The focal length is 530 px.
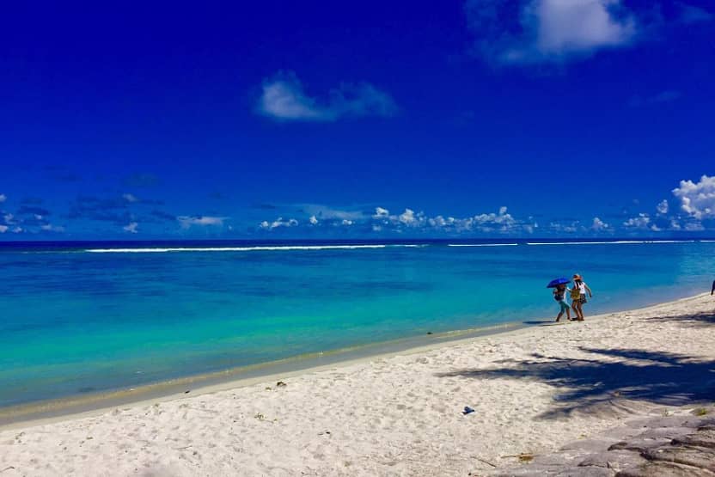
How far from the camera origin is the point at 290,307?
71.9 feet

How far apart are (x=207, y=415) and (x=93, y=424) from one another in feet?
5.54

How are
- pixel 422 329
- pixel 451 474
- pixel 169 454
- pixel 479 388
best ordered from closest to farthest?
pixel 451 474 < pixel 169 454 < pixel 479 388 < pixel 422 329

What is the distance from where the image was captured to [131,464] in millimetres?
6375

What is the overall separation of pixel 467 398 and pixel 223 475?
416 centimetres

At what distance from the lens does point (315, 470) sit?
607cm

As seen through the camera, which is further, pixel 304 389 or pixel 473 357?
pixel 473 357

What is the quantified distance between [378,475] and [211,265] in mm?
47470

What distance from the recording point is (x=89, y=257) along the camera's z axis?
2544 inches

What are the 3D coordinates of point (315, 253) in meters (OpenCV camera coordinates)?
(-6.31, 2.34, 79.56)

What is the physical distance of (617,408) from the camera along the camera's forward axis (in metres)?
7.54

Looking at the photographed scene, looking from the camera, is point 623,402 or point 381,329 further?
point 381,329

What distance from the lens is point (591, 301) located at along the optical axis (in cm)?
2400

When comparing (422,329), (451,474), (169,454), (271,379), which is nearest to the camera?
(451,474)

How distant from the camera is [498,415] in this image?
7.61 meters

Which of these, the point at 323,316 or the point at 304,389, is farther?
the point at 323,316

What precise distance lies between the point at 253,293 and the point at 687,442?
23.4m

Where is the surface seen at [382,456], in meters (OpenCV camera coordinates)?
(0.31, 2.63, 6.34)

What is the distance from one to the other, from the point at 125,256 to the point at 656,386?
67.3 m

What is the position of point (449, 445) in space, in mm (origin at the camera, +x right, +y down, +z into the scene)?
(1145, 2591, 6578)

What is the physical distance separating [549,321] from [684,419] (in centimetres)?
1212

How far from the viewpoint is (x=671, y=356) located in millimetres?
10797

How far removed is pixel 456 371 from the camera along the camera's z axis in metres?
10.4
